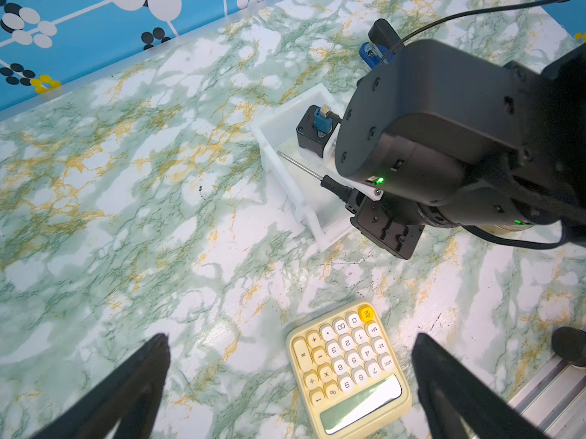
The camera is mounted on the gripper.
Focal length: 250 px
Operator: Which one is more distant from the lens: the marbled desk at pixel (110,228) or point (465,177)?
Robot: The marbled desk at pixel (110,228).
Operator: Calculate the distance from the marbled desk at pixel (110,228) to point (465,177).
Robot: Approx. 0.408 meters.
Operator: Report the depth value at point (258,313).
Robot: Approx. 0.343 meters.
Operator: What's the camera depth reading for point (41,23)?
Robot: Approx. 0.328 meters.
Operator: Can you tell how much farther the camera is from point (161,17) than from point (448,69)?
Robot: Approx. 0.309 meters.
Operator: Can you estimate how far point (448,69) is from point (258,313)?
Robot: Approx. 0.318 meters.
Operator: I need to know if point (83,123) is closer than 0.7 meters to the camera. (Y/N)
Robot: Y.
